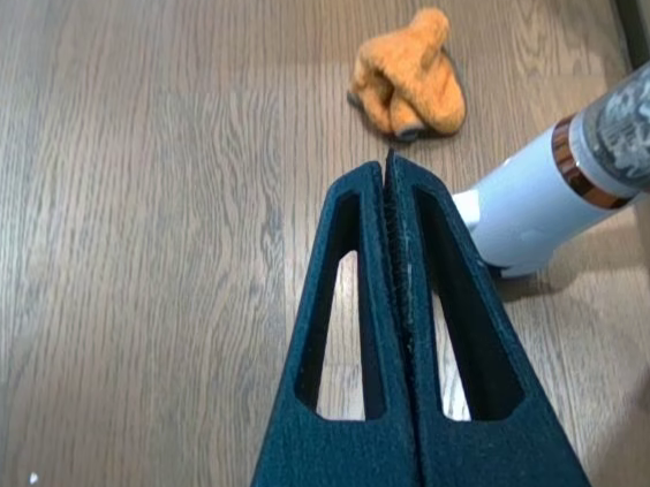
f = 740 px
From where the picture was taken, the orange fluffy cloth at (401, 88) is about 72.0 cm away.
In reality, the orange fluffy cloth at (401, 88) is 10.7 cm wide.
